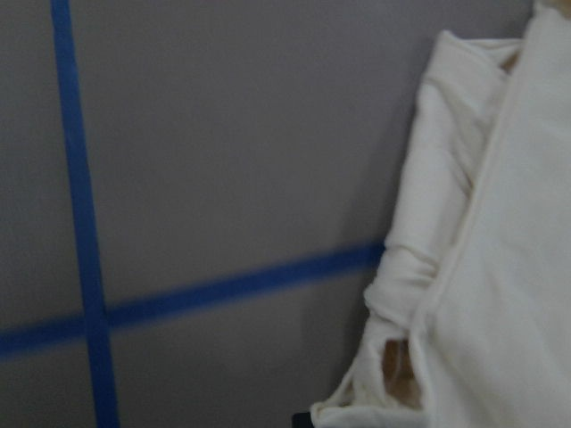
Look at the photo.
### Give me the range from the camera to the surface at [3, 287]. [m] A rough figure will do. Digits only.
0.19

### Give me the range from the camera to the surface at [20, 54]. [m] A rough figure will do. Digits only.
0.21

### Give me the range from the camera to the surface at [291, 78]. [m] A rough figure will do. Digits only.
0.21

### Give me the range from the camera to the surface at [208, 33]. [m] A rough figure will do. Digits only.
0.22

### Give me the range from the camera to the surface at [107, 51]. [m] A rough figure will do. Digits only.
0.21

